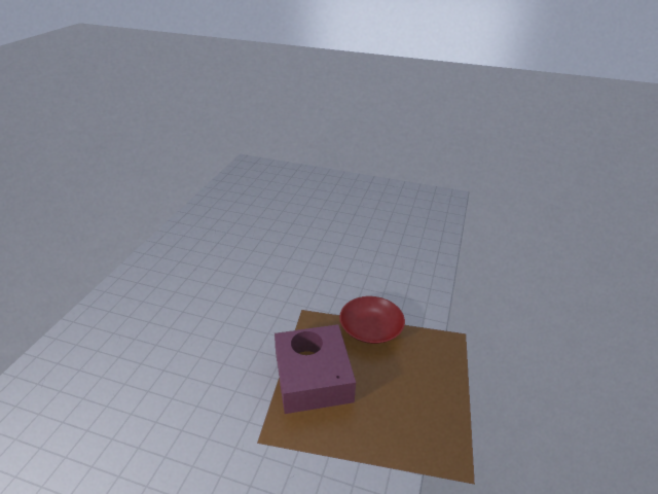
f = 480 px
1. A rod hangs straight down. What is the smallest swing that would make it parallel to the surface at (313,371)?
90 degrees
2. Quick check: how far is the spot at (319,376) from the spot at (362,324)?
18.5 cm
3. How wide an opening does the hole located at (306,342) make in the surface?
5.4 cm
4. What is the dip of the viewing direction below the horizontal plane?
36 degrees
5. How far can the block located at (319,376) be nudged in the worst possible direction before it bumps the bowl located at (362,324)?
1.7 cm
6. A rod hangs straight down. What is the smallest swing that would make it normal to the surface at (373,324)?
0 degrees
